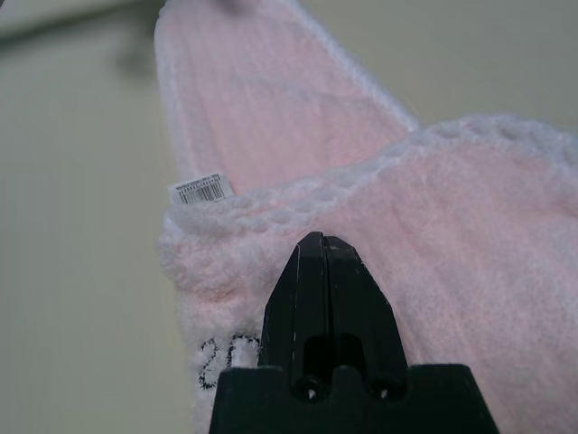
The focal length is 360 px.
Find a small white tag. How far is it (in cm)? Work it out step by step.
Position in the image: (200, 191)
Endpoints: (197, 177), (202, 200)
Span in pixels = √((202 - 197)² + (200 - 177)²) = 24 px
Actual span ≈ 1.2 cm
Distance from the camera = focal length · actual span / span in pixels = 360 · 1.2 / 24 = 18.0 cm
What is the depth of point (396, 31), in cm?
25.7
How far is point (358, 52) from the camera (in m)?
0.24
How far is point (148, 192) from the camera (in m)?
0.17
